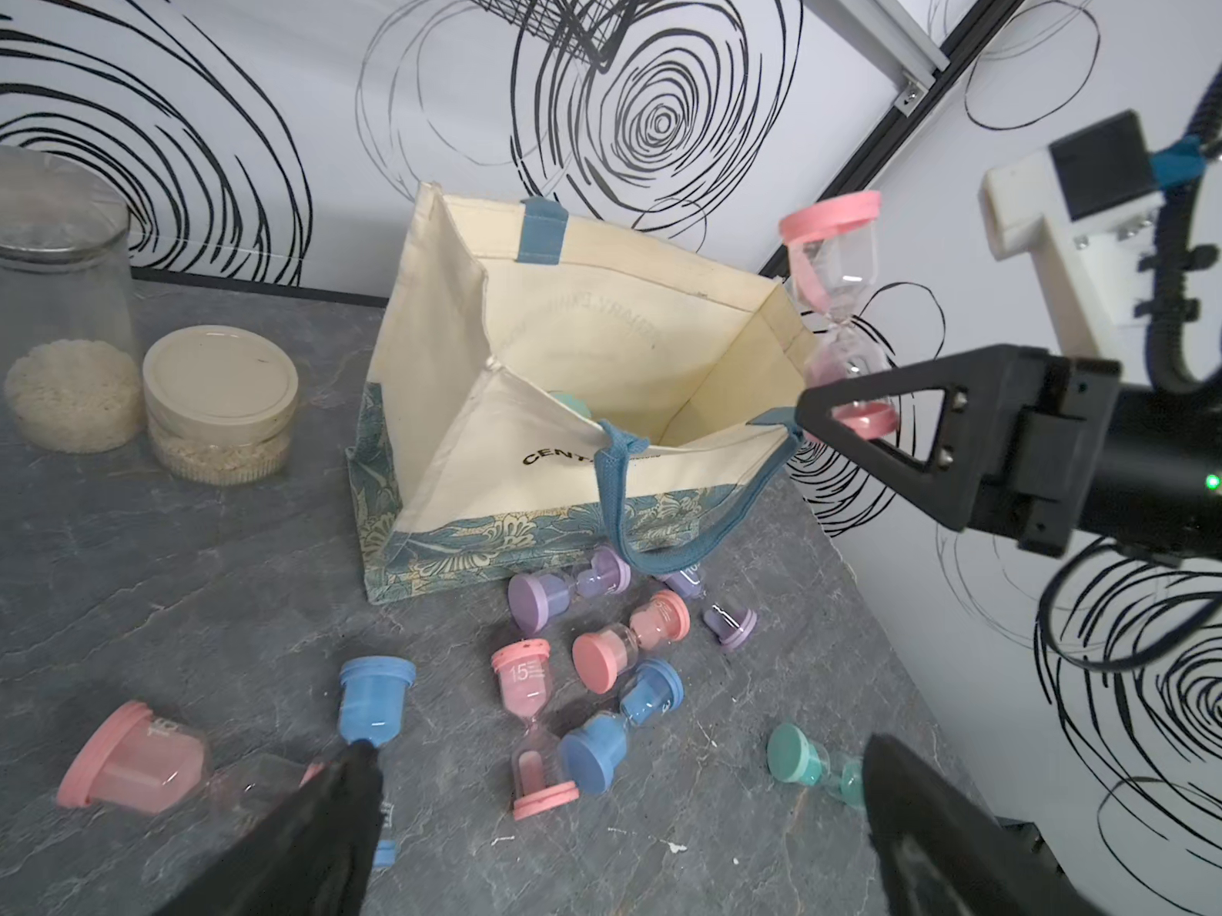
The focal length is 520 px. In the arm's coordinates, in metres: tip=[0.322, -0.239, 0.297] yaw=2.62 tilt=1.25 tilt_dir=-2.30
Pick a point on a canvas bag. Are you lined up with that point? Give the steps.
Canvas bag: pixel (534, 305)
Going straight down, the gripper lands at: (345, 880)
Offset right in the picture ≈ 0.003 m
Offset up in the picture ≈ 0.299 m
Picture right, in the arm's axes = (cos(yaw), sin(yaw)) = (cos(2.62), sin(2.62)) = (-0.867, 0.498)
Picture up, in the arm's axes = (-sin(yaw), cos(yaw)) = (-0.498, -0.867)
Move = offset right × picture right + offset up × picture up = 0.003 × (-0.867, 0.498) + 0.299 × (-0.498, -0.867) = (-0.152, -0.258) m
Goal = tip + move = (0.322, -0.239) + (-0.152, -0.258) = (0.170, -0.497) m
Distance to move = √((-0.152)² + (-0.258)²) = 0.299 m
Lined up (within 0.02 m)? 0.299 ≥ 0.02, so no
